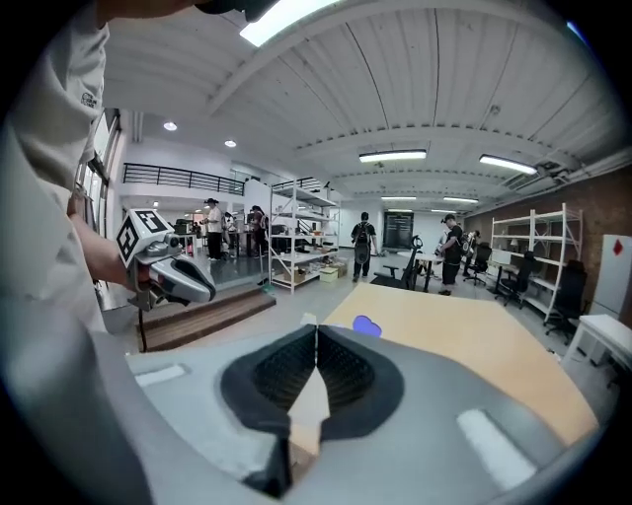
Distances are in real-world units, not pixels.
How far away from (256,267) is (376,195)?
4.981 meters

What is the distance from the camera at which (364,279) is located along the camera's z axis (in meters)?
3.708

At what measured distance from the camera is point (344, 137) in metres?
2.379

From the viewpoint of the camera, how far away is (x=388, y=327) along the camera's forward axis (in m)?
0.546

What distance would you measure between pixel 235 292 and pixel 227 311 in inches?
17.08

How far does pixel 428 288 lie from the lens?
300.2cm

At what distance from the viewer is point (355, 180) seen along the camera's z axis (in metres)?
4.396

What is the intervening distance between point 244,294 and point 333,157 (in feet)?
11.656

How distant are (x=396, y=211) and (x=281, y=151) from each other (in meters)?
5.016

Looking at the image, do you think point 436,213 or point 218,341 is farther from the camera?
point 436,213

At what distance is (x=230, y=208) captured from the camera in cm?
766.3

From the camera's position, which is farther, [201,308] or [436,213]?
[436,213]

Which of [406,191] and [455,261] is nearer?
[455,261]

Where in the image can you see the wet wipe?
[308,319]

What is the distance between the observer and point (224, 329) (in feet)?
4.890

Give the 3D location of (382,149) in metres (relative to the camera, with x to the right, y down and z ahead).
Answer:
(1.389, -2.193, 2.663)

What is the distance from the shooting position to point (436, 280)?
3.473 meters

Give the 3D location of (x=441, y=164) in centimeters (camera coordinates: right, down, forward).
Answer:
(300.2, -212.4, 265.9)
